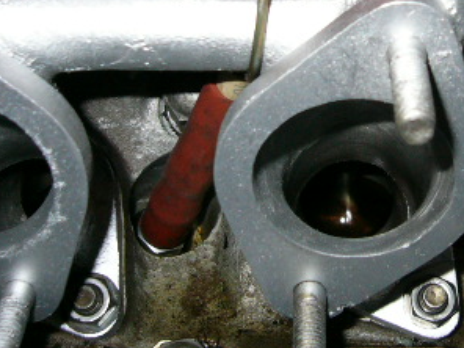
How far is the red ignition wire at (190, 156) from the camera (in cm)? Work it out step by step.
Endpoints: (229, 80), (154, 251)
Actual size ≈ 5.5 cm
Size in pixels = √((229 − 154)² + (251 − 80)²) = 187 px
Focal length ≈ 1010 px
Depth = focal length × actual size / size in pixels = 1010 × 5.5 / 187 = 29.7 cm
